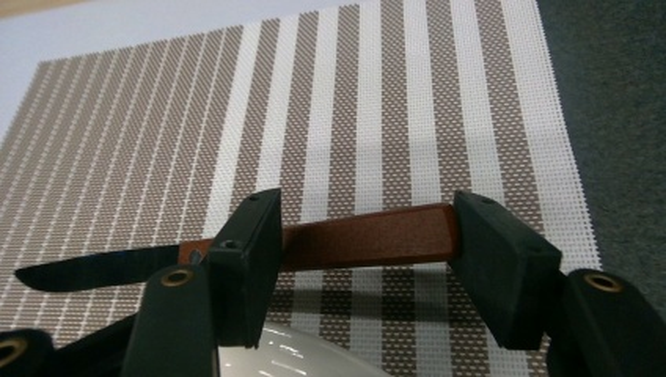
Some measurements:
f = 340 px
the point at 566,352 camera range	6 centimeters
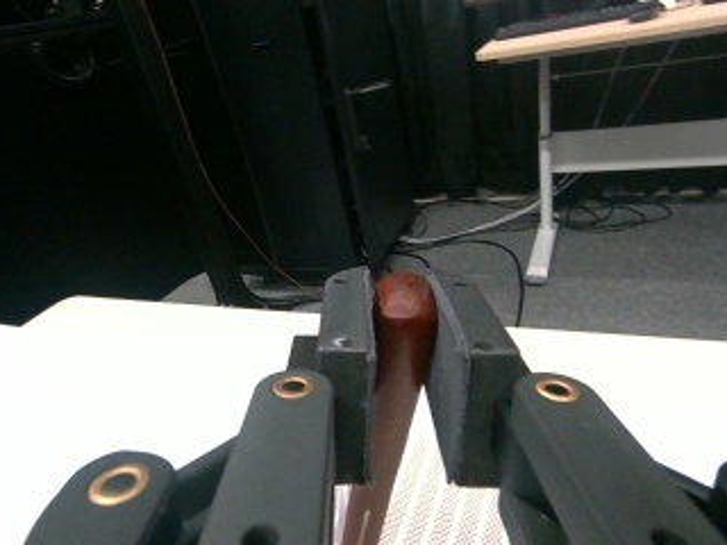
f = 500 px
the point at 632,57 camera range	179 centimeters
